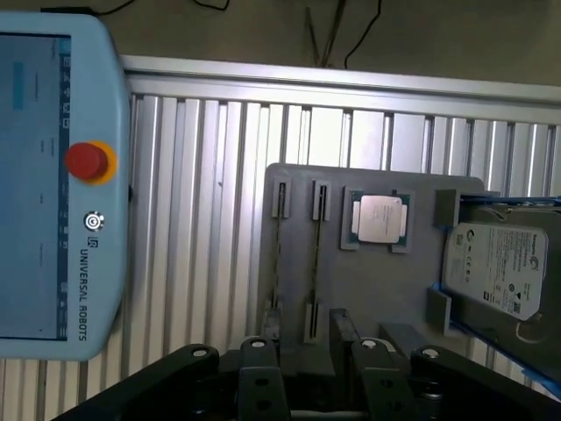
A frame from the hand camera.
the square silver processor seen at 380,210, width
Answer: roughly 3.8 cm
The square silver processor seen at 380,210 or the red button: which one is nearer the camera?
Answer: the red button
